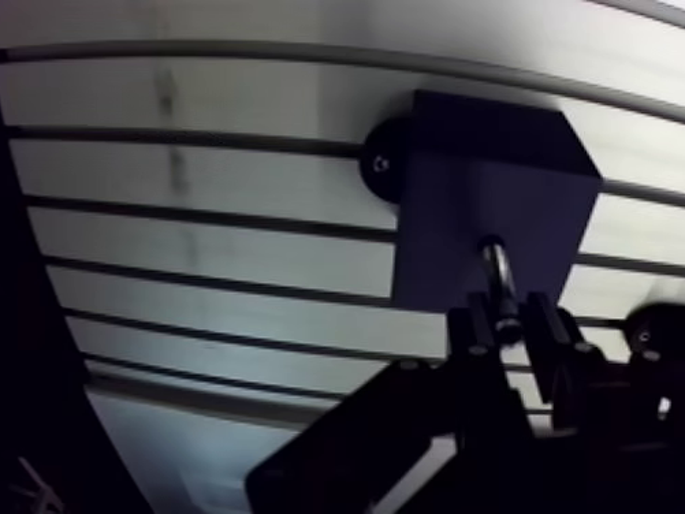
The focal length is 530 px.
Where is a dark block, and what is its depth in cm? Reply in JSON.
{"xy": [502, 175], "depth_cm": 19.1}
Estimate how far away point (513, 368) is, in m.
0.36
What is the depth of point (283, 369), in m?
0.36
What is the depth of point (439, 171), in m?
0.19
